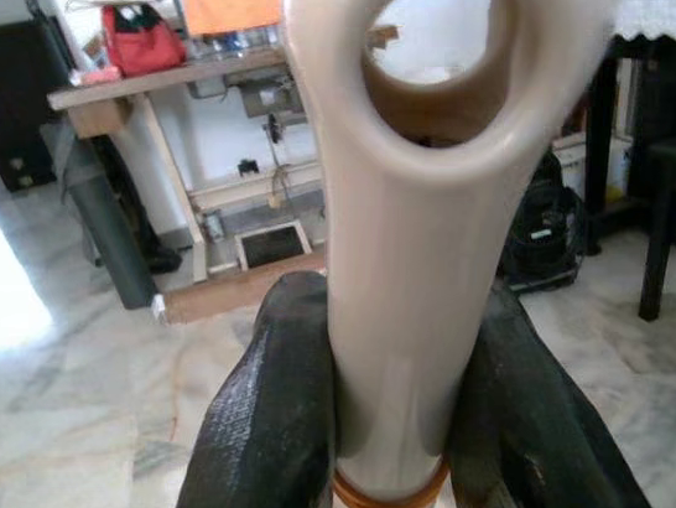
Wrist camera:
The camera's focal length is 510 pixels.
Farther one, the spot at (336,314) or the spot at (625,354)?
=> The spot at (625,354).
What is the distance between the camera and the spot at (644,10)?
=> 40.4 inches.
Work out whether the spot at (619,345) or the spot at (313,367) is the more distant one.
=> The spot at (619,345).
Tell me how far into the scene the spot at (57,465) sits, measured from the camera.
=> 44.0 inches.
